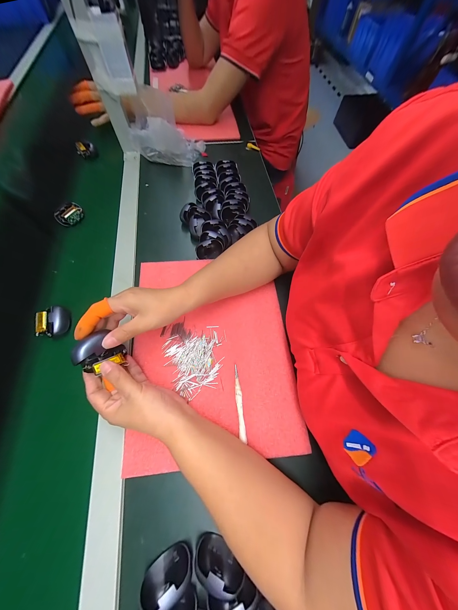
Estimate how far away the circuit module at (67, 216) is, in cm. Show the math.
Edges: (59, 223), (81, 207)
Real span ≈ 6.3 cm
Apparent span = √((81 − 59)² + (223 − 207)²) = 27 px
Focal length ≈ 200 px
Depth = focal length × real span / apparent span = 200 × 6.3 / 27 = 46.7 cm
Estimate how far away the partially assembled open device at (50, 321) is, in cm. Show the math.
Edges: (34, 321), (71, 321)
Real span ≈ 6.4 cm
Apparent span = 71 − 34 = 37 px
Depth = focal length × real span / apparent span = 200 × 6.4 / 37 = 34.6 cm
